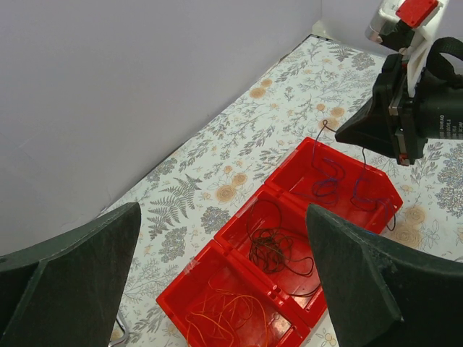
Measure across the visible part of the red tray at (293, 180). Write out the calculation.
Actual size ≈ 18.6 cm
Edge pixels: (283, 163), (393, 214)
Apparent size = √((393 - 283)² + (214 - 163)²) = 121 px
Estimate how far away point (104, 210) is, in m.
0.618
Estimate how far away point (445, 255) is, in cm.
41.2
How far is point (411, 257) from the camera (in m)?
0.078
